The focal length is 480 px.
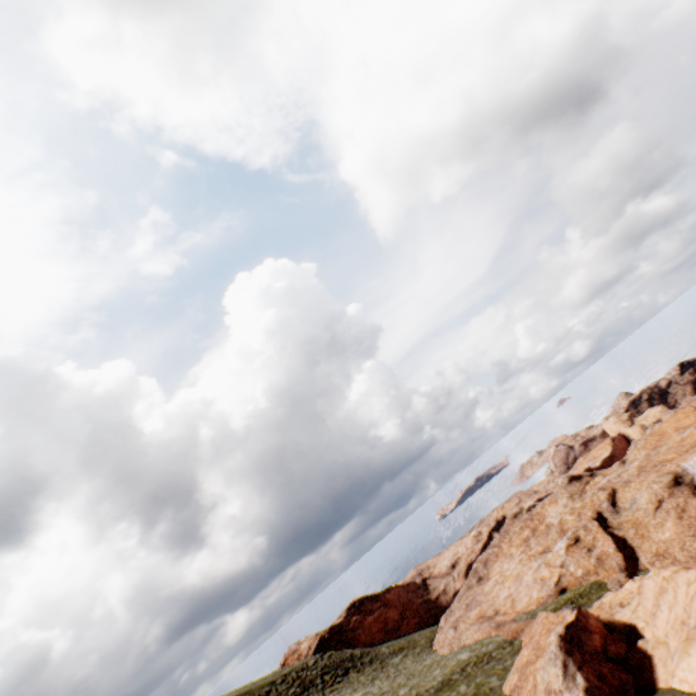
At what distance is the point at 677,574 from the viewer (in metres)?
24.2

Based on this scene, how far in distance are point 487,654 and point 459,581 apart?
42401 millimetres

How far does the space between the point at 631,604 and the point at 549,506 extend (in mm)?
41130

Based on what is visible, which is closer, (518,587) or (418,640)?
(518,587)

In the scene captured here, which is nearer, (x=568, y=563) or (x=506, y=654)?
(x=506, y=654)

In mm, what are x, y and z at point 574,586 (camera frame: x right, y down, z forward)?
(19427, 20312, 39611)

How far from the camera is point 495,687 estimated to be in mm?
27738

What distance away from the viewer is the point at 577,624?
24968 millimetres

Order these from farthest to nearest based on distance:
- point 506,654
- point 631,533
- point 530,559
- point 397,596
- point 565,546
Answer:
1. point 397,596
2. point 530,559
3. point 565,546
4. point 631,533
5. point 506,654

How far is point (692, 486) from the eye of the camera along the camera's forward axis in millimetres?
36645

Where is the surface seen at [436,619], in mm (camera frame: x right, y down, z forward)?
(12797, 37833, 66958)

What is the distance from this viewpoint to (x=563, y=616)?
28.4 meters

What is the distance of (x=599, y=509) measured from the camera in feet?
152

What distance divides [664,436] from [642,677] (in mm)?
38240

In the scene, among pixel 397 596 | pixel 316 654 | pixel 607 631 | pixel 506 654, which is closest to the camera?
pixel 607 631

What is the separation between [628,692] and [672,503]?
21200 mm

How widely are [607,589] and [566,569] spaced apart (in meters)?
7.24

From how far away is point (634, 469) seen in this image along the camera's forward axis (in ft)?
167

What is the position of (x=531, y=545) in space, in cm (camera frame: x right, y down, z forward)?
(2315, 2460, 5831)

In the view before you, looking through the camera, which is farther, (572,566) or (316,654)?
(316,654)

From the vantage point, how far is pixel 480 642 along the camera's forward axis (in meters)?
37.5

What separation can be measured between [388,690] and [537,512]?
37.4 m

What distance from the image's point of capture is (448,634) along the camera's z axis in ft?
147
